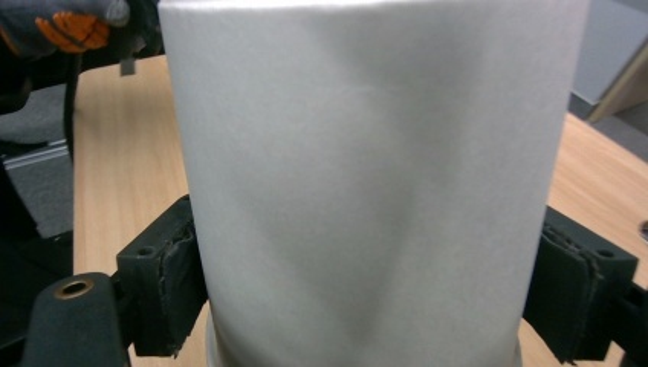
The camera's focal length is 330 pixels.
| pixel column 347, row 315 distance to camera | 5.6 cm. |
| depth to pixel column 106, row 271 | 28.4 cm. |
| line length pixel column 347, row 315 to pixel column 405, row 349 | 1.3 cm. |
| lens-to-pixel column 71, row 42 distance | 30.3 cm. |
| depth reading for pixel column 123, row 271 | 6.3 cm. |
